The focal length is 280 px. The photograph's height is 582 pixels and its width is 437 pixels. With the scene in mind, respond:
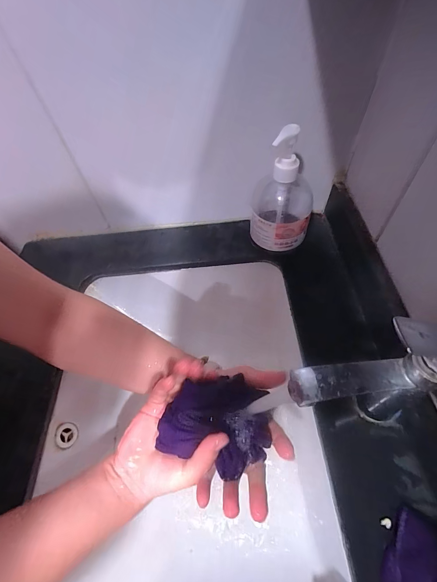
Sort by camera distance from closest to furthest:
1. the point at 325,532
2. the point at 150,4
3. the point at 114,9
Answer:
the point at 150,4 → the point at 114,9 → the point at 325,532

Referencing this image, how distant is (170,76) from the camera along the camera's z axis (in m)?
0.265

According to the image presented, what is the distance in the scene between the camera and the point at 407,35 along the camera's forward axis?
0.900ft

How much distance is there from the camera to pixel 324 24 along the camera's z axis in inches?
10.63

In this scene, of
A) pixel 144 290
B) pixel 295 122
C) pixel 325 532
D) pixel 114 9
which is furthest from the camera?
pixel 144 290

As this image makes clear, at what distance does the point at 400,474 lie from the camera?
272 mm

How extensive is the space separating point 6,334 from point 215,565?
0.358 meters

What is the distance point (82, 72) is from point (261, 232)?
10.86 inches

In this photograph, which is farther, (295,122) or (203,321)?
(203,321)

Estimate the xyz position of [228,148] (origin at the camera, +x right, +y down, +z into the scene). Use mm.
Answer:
(12, -181, 360)

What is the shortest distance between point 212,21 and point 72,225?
1.214 feet

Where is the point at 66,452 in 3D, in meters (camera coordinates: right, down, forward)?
(-0.186, 0.197, 0.345)

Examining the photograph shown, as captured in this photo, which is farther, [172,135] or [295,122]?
[172,135]

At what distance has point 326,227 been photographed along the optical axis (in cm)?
43.6

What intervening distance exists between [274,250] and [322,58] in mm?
231

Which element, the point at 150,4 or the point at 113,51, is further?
the point at 113,51

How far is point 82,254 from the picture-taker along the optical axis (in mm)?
455

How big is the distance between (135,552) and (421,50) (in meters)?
0.642

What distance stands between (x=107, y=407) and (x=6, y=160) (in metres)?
0.364

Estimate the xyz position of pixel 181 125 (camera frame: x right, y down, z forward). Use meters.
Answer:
(-0.044, -0.198, 0.339)

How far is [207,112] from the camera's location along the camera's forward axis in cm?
30.5

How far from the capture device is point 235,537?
0.357 metres

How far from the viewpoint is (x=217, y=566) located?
0.338 metres
